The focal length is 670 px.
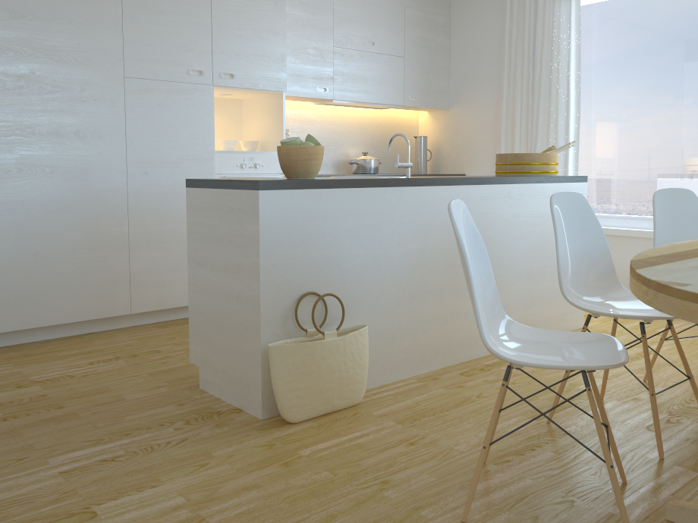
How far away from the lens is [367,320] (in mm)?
3023

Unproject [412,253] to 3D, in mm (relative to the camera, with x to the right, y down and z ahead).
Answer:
(298, -39, 3170)

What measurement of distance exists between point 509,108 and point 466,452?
3907 millimetres

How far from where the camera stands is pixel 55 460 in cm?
232

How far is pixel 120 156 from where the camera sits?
4.02 m

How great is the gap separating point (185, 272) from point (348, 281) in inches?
71.4

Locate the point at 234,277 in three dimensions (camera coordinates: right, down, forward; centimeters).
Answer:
(-47, 7, 276)

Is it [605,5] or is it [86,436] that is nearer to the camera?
[86,436]

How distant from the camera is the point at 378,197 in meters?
2.99

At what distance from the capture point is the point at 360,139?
6.04 m

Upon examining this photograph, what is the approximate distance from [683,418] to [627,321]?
180cm

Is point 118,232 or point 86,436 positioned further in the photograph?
point 118,232

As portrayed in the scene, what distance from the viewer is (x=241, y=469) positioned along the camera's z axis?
7.41 ft

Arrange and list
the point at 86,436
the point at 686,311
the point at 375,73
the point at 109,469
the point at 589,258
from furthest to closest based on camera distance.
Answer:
the point at 375,73, the point at 589,258, the point at 86,436, the point at 109,469, the point at 686,311

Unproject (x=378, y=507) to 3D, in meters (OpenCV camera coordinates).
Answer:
(0.09, 0.72, 2.01)

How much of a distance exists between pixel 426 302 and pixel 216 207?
1114mm

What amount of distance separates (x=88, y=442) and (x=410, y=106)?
4.25 m

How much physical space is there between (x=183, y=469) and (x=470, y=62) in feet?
15.6

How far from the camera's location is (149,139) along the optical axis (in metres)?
4.13

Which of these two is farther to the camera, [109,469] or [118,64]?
[118,64]

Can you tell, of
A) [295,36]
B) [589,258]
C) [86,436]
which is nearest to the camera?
[86,436]

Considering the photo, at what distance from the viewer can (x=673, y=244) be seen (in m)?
2.35

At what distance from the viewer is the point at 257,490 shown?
2.12 metres
